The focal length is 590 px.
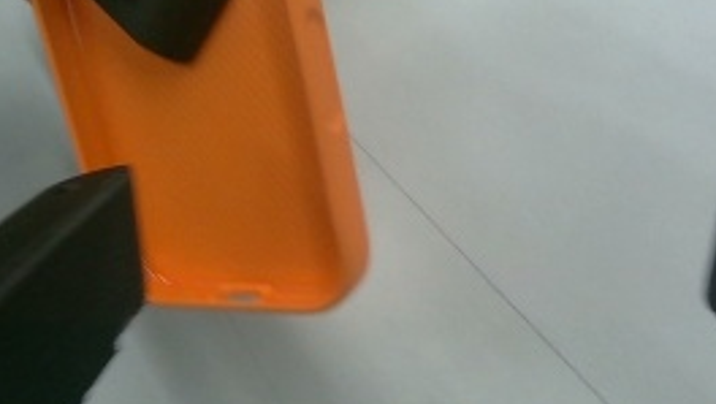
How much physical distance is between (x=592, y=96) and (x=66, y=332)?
25.3cm

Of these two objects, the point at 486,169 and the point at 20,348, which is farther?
the point at 486,169

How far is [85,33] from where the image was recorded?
0.493ft

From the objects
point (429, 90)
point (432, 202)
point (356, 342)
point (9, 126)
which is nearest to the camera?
point (356, 342)

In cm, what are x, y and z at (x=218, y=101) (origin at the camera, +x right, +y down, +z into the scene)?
(-3.3, -2.4, 14.0)

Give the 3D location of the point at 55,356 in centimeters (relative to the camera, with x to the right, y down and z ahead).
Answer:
(-3.5, 1.8, 7.0)

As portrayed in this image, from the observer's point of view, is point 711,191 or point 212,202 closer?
point 212,202

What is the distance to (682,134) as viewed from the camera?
0.252m

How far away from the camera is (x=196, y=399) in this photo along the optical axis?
23.7 cm

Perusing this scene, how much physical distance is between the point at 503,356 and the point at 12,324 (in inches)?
7.41

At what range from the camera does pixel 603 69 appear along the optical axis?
10.88 inches

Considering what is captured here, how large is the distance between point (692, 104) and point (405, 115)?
0.130 meters

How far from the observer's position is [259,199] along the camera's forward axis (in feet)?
0.474

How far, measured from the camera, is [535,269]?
0.235m

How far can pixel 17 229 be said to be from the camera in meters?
0.074

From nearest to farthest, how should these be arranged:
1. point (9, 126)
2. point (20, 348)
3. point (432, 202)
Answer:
point (20, 348) → point (432, 202) → point (9, 126)

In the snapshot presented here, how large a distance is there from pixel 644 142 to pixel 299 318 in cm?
16.6

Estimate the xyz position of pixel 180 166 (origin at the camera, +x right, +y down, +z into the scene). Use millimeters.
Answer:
(-46, -9, 152)

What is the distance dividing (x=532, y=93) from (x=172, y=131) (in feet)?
0.612

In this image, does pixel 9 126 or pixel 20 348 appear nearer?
pixel 20 348

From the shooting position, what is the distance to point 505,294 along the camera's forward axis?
233mm

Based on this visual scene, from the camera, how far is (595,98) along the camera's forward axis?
0.884 feet
